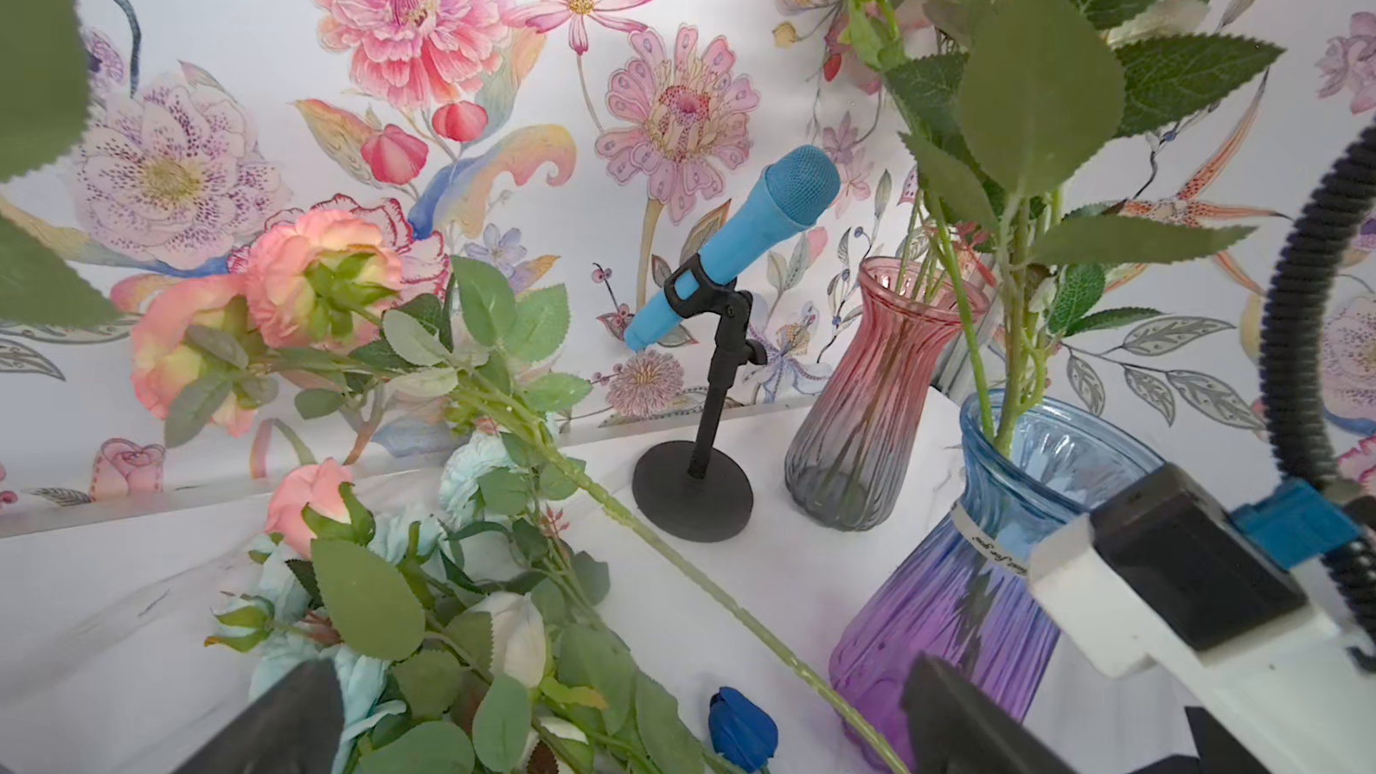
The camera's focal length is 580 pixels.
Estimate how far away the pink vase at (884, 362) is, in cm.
47.8
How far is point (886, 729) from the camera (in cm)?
34.8
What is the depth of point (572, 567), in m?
0.434
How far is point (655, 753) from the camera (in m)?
0.316
